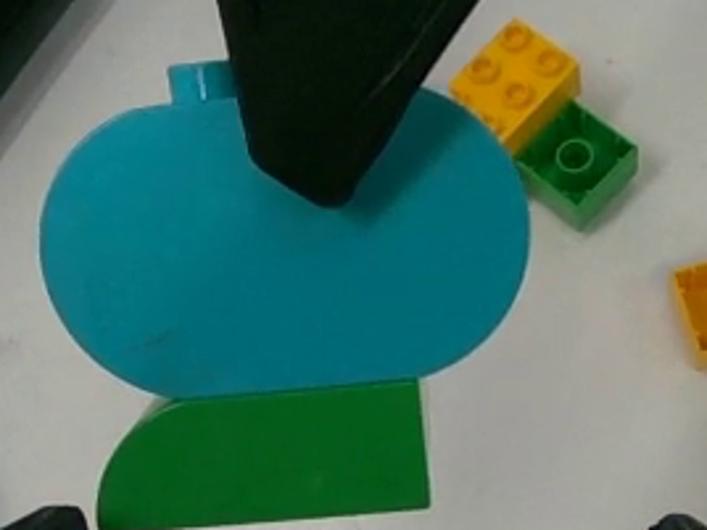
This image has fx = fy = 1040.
To move the view from the rounded teal lego at [191, 275] over to the green lego at [579, 164], should the camera pan left or right? Right
To get the green lego at [579, 164] out of the picture by the longest sideways route, do I slide it left or right? Left
When a scanner sweeps this picture from top to bottom, does it reach the green lego at [579, 164] later than the rounded teal lego at [191, 275]? No
In a y-up frame laid over the photo, is the y component of the offset vector from the green lego at [579, 164] toward the rounded teal lego at [191, 275] positive or negative? Negative
